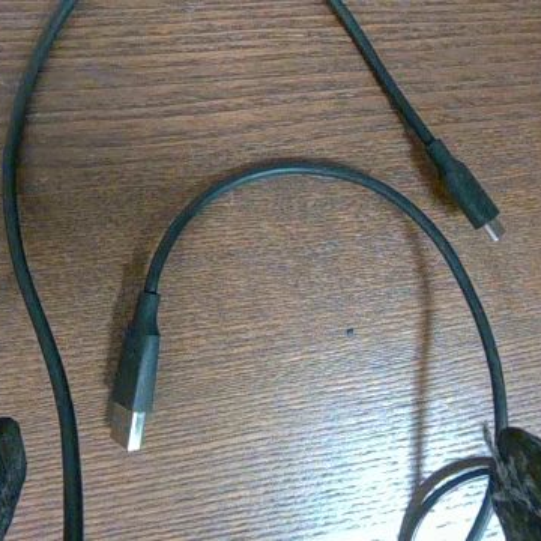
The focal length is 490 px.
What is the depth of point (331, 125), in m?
0.18
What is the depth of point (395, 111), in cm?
18.2
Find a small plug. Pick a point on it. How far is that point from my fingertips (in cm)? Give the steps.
Where the fingertips would meet: at (260, 447), depth ≈ 9.5 cm
Small plug: at (134, 388), depth ≈ 15.7 cm
Forward = object depth - fingertip depth = 15.7 - 9.5 = 6.2 cm
Right of the fingertips ≈ -4.1 cm
Down from the fingertips ≈ 0.4 cm
Distance = sqrt(forward^2 + right^2 + down^2) = sqrt(6.2^2 + (-4.1)^2 + 0.4^2) = 7.4 cm
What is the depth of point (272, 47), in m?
0.17
